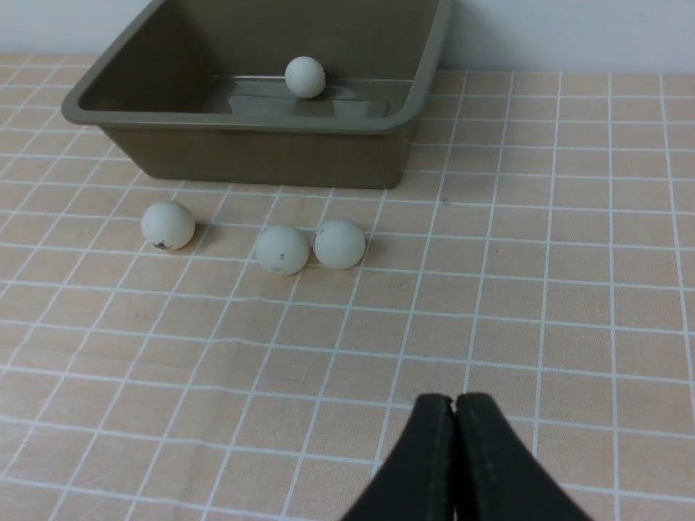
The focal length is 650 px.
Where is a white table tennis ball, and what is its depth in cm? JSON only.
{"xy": [169, 225], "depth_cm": 52.7}
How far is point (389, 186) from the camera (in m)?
0.572
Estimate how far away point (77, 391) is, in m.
0.467
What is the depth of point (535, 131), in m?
0.609
